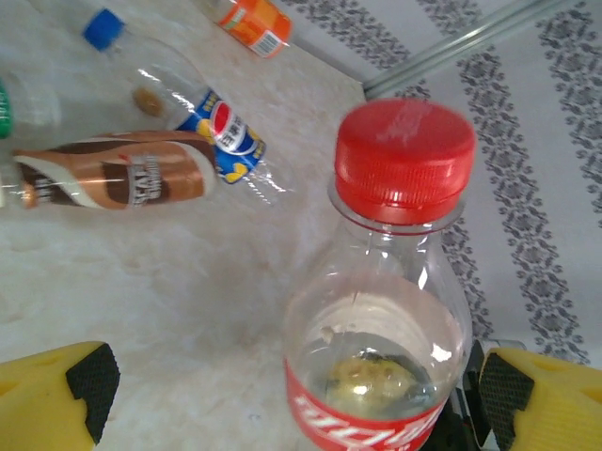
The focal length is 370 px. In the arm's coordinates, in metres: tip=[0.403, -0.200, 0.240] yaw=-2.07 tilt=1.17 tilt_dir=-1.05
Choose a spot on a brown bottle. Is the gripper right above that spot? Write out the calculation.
Brown bottle: pixel (119, 171)
Spot straight below the gripper: (11, 384)
Offset right in the picture ≈ 0.010 m
Offset up in the picture ≈ 0.135 m
Picture right, in the arm's axes = (cos(yaw), sin(yaw)) = (cos(-2.07), sin(-2.07)) = (-0.479, -0.878)
Picture up, in the arm's axes = (-sin(yaw), cos(yaw)) = (0.878, -0.479)
Move = offset right * picture right + offset up * picture up = 0.010 * (-0.479, -0.878) + 0.135 * (0.878, -0.479) = (0.114, -0.073) m
Goal = tip + move = (0.403, -0.200) + (0.114, -0.073) = (0.517, -0.273) m
Length of the move = sqrt(0.114^2 + (-0.073)^2) = 0.135 m
Lined up (within 0.02 m)? 0.135 >= 0.02, so no
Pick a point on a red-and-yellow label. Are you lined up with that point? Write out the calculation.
Red-and-yellow label: pixel (256, 23)
Spot straight below the gripper: (11, 384)
Offset right in the picture ≈ 0.113 m
Offset up in the picture ≈ 0.395 m
Picture right, in the arm's axes = (cos(yaw), sin(yaw)) = (cos(-2.07), sin(-2.07)) = (-0.479, -0.878)
Picture up, in the arm's axes = (-sin(yaw), cos(yaw)) = (0.878, -0.479)
Move = offset right * picture right + offset up * picture up = 0.113 * (-0.479, -0.878) + 0.395 * (0.878, -0.479) = (0.293, -0.288) m
Goal = tip + move = (0.403, -0.200) + (0.293, -0.288) = (0.696, -0.488) m
Length of the move = sqrt(0.293^2 + (-0.288)^2) = 0.411 m
Lined up (within 0.02 m)? 0.411 >= 0.02, so no
